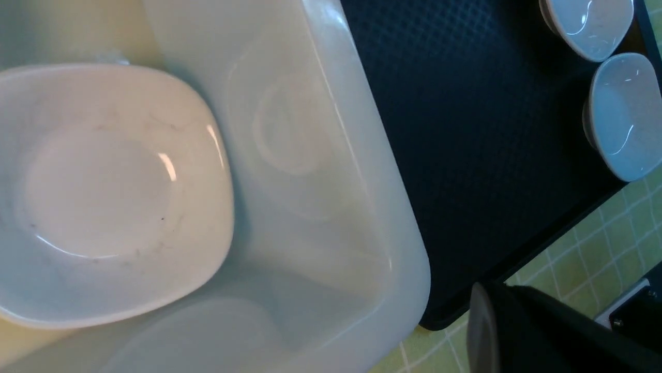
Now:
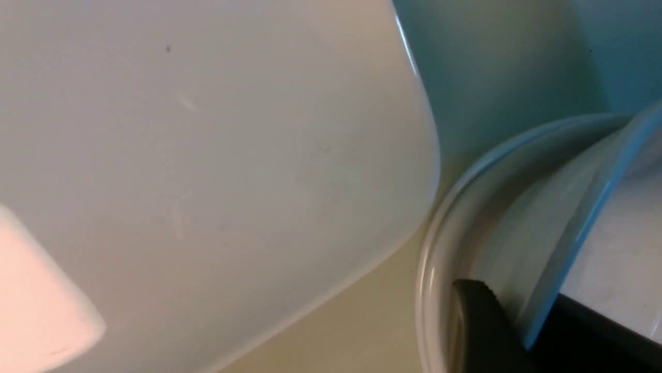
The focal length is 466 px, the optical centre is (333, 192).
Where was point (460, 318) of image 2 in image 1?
on the gripper
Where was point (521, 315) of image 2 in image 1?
on the gripper
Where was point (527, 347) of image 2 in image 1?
on the gripper
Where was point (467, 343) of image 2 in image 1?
on the gripper
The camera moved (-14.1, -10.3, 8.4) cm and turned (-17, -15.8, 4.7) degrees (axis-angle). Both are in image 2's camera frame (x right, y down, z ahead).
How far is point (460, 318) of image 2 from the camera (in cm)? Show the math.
Same point in image 1: it moves with the camera, so can't triangulate
Depth by eye ≈ 10.1 cm
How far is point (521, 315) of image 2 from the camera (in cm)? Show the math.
Same point in image 1: it moves with the camera, so can't triangulate
Depth by eye ≈ 10.7 cm
